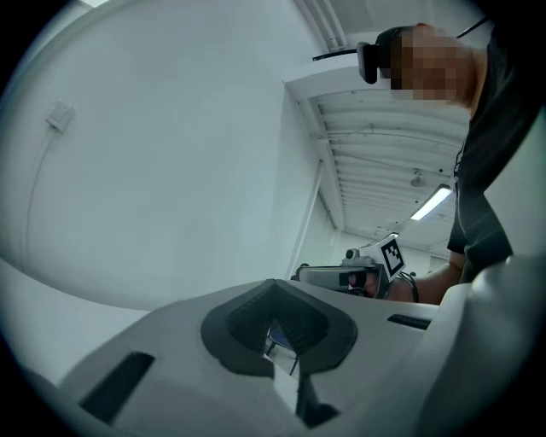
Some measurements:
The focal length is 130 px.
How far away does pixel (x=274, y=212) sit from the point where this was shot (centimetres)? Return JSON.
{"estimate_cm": 106.0}
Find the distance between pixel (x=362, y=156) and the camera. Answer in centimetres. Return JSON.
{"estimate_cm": 154.3}
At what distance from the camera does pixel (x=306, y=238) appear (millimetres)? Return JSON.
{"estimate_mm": 2311}
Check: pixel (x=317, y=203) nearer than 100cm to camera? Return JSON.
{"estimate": false}
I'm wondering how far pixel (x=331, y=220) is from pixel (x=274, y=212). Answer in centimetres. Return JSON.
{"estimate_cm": 334.9}
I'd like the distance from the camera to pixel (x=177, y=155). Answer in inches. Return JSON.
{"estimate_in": 17.0}
